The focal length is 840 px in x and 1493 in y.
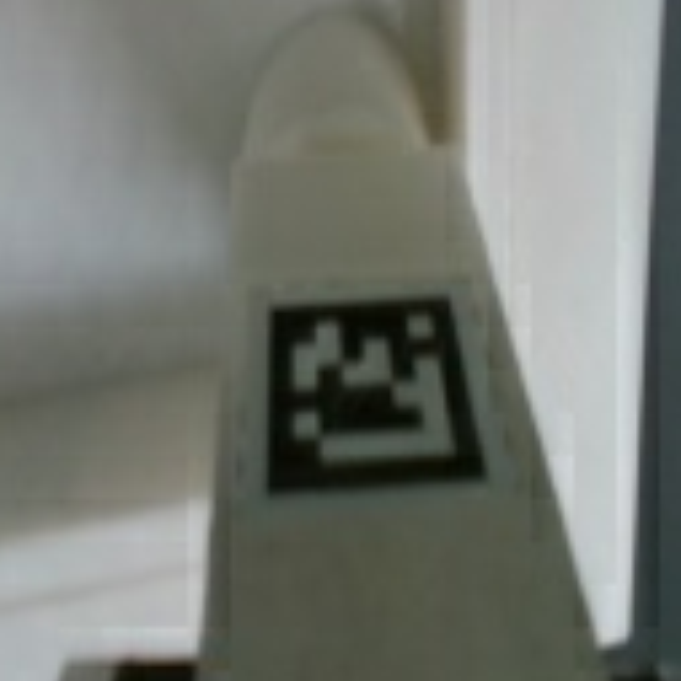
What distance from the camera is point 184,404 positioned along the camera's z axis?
0.154 meters

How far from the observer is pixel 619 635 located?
0.151 m

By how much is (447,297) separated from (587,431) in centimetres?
5.8

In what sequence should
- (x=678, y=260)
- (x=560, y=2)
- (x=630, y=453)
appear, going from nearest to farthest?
(x=560, y=2), (x=630, y=453), (x=678, y=260)

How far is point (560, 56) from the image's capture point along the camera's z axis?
0.120 metres

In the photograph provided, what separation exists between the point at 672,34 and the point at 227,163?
80 millimetres

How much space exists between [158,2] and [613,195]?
0.075 metres

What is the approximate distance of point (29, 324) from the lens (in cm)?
15.5

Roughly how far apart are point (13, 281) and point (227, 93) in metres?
0.044

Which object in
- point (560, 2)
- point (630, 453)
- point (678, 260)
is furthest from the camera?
point (678, 260)

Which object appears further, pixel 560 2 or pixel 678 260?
pixel 678 260

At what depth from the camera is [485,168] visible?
12.4 cm

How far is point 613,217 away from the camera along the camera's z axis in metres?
0.128

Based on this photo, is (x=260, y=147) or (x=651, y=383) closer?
(x=260, y=147)

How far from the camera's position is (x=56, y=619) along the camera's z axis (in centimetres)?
14.3

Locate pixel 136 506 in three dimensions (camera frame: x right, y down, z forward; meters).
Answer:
(-0.034, 0.016, 0.141)

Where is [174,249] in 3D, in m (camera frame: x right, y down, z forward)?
(-0.030, -0.009, 0.153)

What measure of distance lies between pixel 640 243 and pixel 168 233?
80 mm

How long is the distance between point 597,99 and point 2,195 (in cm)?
10.0

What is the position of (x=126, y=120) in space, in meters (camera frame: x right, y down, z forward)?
(-0.037, -0.022, 0.146)

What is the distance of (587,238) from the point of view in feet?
0.421

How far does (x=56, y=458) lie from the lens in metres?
0.149
